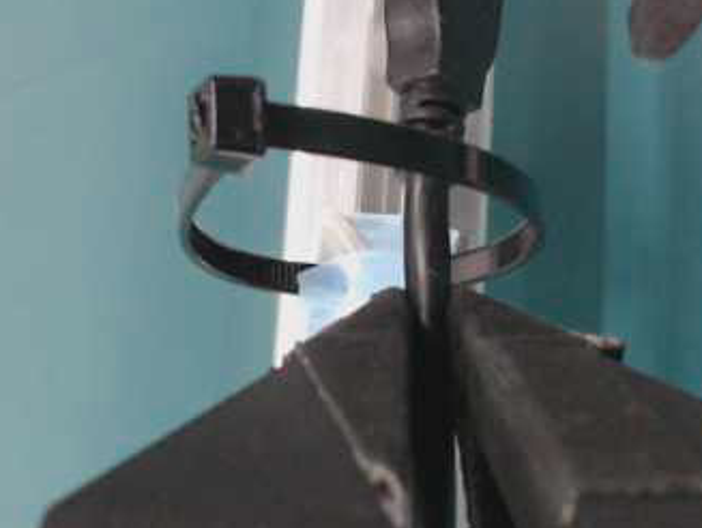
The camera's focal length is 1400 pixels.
(1) How far off is pixel (166, 217) from whoever took this picture? (Unit: centimeters)
Solution: 23.3 centimetres
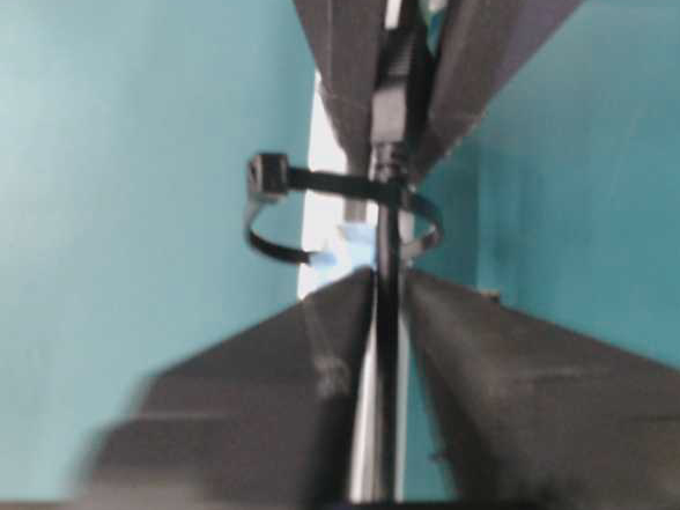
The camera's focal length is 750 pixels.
(2) How far off is pixel (194, 160) from whoever took this picture? (Unit: centimeters)
Solution: 23.8 centimetres
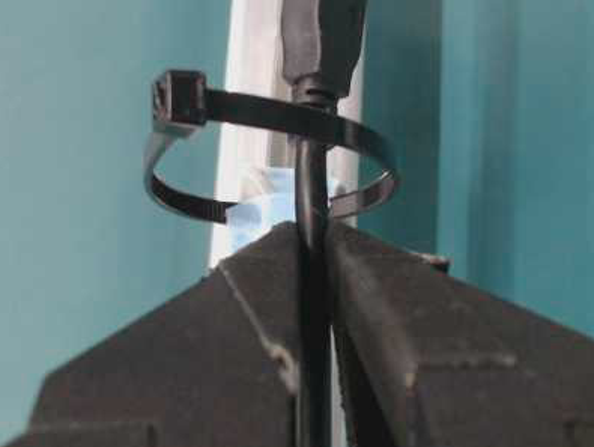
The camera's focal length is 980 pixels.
(3) How far off is the pale blue fitting at pixel (265, 200) from whoever took this picture? (Unit: centimeters)
Solution: 19.1 centimetres
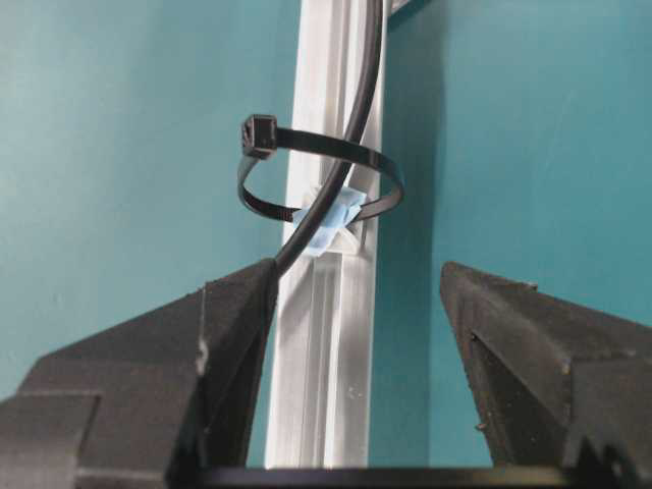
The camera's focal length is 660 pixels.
(4) How far off is pixel (217, 240) from whoever took this picture? (Unit: centimeters)
Solution: 23.4 centimetres
